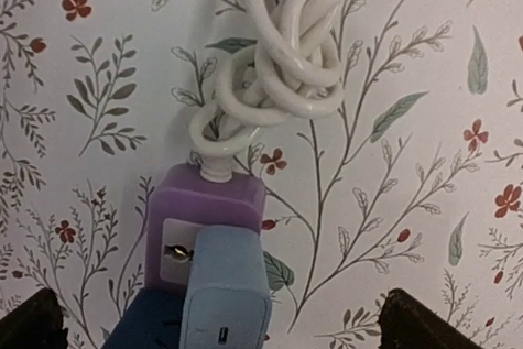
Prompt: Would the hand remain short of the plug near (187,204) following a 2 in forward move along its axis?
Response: Yes.

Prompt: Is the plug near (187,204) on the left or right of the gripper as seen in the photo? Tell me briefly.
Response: With the gripper as reference, the plug near (187,204) sits to the left.

